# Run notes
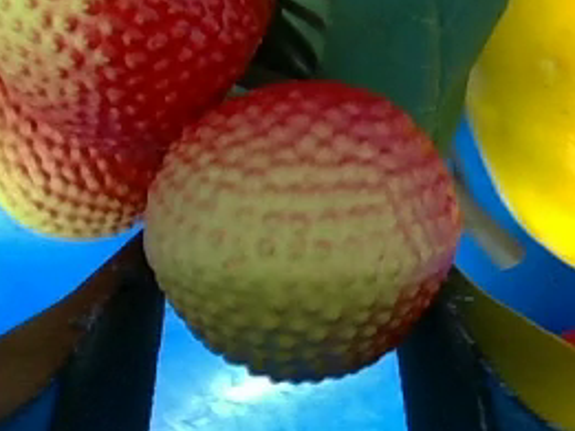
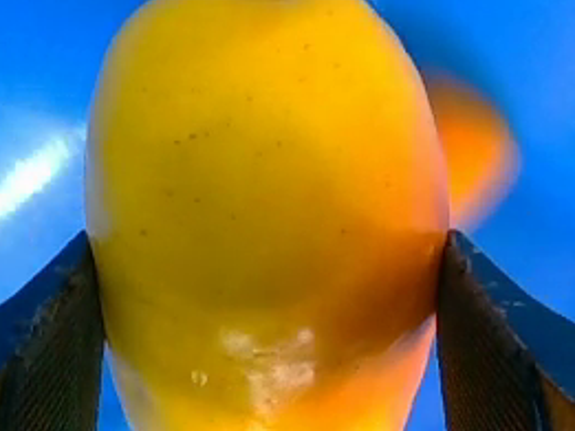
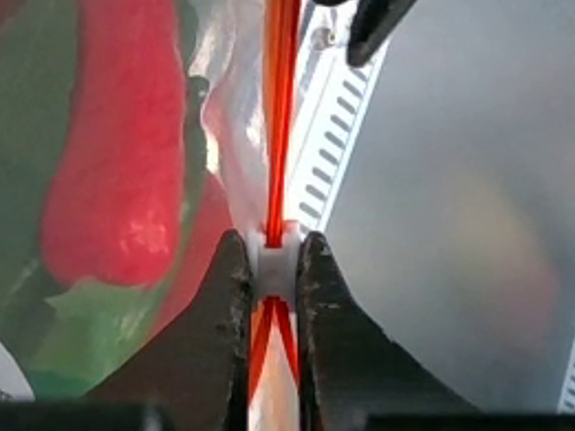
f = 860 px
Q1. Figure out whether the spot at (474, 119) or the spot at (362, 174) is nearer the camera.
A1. The spot at (362, 174).

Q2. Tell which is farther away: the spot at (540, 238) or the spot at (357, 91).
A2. The spot at (540, 238).

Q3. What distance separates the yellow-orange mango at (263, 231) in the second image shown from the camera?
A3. Around 11.3 cm.

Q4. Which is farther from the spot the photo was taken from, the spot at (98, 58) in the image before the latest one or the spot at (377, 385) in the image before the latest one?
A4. The spot at (98, 58) in the image before the latest one.

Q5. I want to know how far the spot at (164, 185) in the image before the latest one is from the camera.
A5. Around 11.4 cm.

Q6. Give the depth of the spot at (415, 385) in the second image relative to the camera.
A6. Around 14.8 cm.

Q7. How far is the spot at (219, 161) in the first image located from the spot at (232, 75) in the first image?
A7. Around 1.8 cm.

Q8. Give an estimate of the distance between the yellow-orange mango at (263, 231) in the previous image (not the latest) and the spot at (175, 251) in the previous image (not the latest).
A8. Around 1.3 cm.

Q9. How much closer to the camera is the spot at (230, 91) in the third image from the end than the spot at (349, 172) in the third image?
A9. 39.4 cm.

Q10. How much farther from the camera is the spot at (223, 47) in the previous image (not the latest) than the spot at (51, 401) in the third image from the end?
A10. 3.0 cm.

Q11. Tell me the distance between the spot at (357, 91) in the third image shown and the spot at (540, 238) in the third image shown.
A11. Around 25.3 cm.

